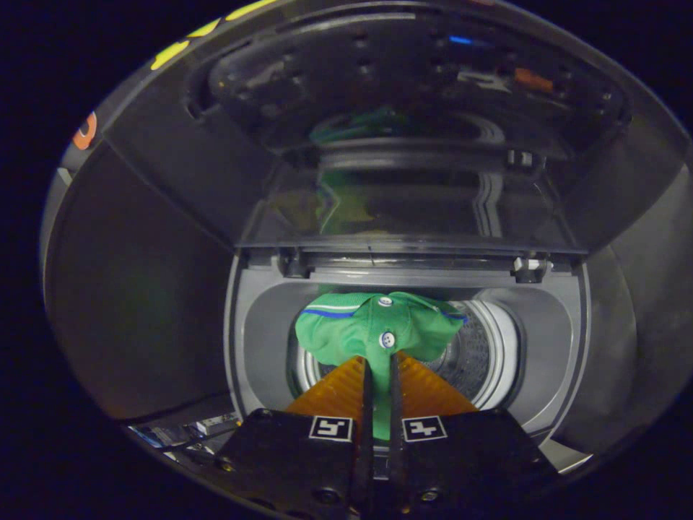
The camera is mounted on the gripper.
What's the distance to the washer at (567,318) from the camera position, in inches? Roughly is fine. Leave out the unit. 5
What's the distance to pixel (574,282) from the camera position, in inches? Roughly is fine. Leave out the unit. 5
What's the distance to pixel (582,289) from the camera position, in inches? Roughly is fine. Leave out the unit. 5
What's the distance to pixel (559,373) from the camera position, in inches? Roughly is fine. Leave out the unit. 5
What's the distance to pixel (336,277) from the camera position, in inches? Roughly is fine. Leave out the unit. 8
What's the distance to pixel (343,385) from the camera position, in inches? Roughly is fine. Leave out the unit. 4
